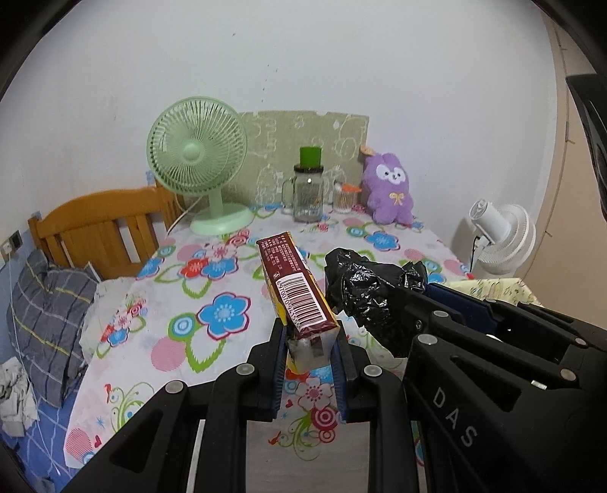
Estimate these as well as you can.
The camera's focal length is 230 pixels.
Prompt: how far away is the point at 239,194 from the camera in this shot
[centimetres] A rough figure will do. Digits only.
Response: 66

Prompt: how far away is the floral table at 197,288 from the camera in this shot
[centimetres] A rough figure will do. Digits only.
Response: 37

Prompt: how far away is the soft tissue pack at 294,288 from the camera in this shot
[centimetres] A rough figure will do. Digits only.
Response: 11

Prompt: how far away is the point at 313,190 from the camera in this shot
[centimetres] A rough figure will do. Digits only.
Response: 54

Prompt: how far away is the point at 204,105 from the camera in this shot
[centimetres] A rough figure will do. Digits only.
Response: 33

